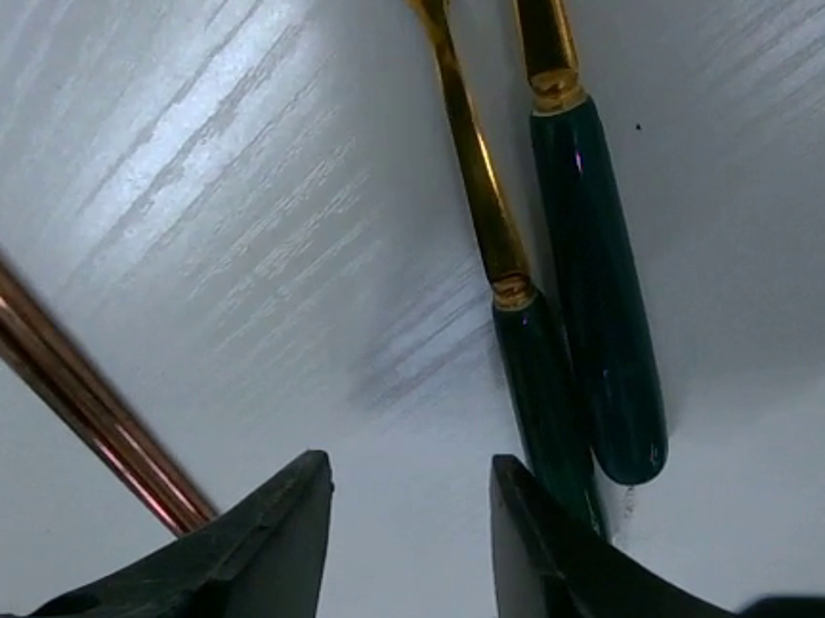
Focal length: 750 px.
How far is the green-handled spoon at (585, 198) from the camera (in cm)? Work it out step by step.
Real size ≈ 1.2 cm
Endpoints: (545, 206), (618, 192)
Size in pixels = √((618 − 545)² + (206 − 192)²) = 74 px
Depth = focal length × real size ÷ size in pixels = 750 × 1.2 ÷ 74 = 12.2 cm
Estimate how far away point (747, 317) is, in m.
0.144
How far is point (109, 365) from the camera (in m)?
0.158
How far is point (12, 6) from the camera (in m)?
0.113
